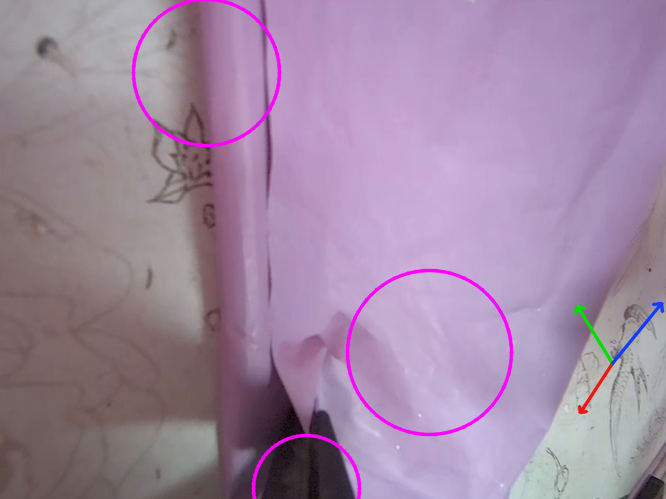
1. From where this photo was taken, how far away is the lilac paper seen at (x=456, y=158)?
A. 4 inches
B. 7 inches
A
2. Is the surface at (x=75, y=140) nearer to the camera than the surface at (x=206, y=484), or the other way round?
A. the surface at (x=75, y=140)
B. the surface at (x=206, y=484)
A
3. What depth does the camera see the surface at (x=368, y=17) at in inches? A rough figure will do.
3 inches
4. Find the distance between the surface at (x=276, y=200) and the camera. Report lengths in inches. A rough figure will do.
3 inches
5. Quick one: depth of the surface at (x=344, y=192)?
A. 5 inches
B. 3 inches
B
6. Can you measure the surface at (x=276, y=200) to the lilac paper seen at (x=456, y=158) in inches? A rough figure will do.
2 inches
